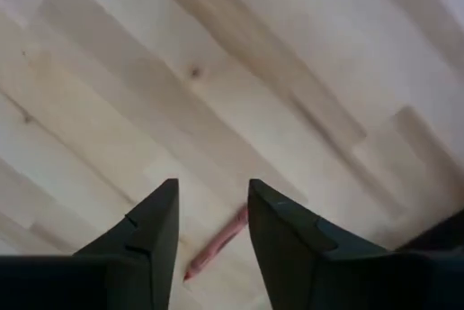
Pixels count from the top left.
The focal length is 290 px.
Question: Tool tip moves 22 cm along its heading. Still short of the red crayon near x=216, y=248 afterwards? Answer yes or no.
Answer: no

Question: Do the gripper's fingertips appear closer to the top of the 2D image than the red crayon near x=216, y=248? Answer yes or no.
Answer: yes

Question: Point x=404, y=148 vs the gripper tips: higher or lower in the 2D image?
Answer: higher

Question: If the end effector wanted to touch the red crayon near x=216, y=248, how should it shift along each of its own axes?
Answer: right by 0.9 cm, down by 10.0 cm, forward by 9.1 cm

